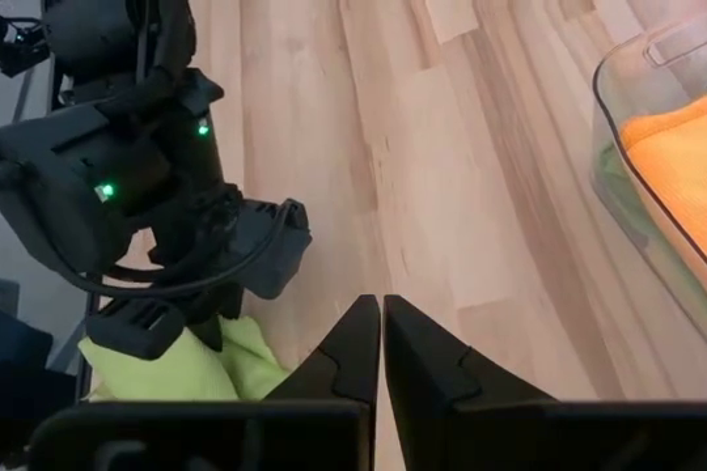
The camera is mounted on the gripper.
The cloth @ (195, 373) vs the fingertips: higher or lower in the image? lower
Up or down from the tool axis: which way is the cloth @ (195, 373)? down
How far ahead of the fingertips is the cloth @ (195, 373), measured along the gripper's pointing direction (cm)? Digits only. 20
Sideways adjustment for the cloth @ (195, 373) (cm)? left: 14
